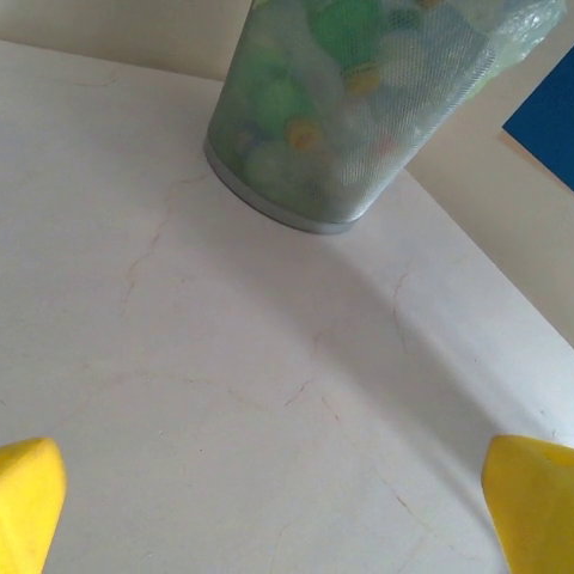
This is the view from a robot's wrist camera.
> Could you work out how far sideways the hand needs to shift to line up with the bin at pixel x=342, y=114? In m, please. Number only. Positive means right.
+0.065
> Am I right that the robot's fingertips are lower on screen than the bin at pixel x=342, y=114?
yes
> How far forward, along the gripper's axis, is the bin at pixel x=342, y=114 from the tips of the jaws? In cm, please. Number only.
37.4
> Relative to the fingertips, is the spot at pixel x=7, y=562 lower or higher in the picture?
lower
